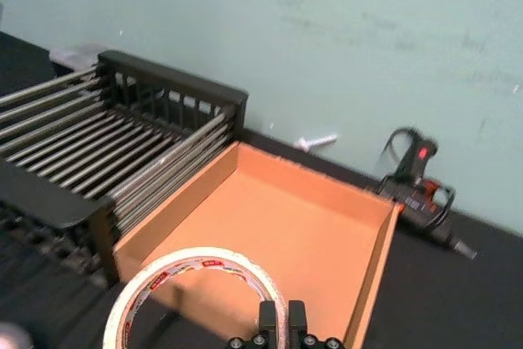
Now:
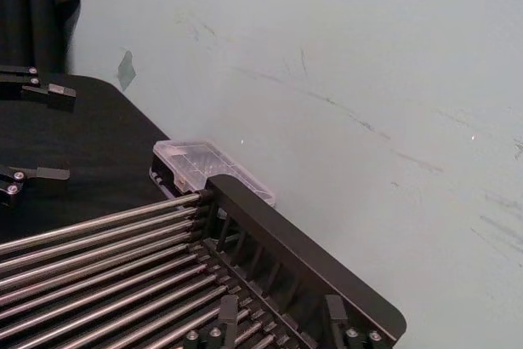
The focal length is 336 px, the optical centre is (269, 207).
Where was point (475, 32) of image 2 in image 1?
out of view
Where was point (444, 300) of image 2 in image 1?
[283, 86]
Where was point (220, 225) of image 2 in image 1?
[124, 92]
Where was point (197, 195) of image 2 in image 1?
[94, 67]
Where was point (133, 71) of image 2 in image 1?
out of view
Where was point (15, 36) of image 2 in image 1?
out of view
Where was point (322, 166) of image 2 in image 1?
[182, 25]
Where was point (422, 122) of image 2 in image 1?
out of view
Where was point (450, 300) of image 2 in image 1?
[286, 85]
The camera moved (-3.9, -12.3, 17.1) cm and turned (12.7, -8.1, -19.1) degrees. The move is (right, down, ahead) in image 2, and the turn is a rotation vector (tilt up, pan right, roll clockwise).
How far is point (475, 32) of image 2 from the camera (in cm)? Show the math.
Same point in image 1: out of view, so can't triangulate
Depth by eye ≈ 25.0 cm
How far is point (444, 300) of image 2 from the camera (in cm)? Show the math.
Same point in image 1: (283, 86)
Lens distortion: small
Without the rotation = (283, 86) rotated by (-12.7, 8.1, 19.1) degrees = (355, 181)
Parallax in y = 181 - 300 = -119 px
Pixels from centre = 181 - 207 = -26 px
Depth = (focal length × move down - pixels from centre × move ahead) / parallax = (336 × (-12.3) - (-26) × 17.1) / (-119) = (-4132.8 - (-444.6)) / (-119) = -3688.2 / (-119) = 31.0 cm
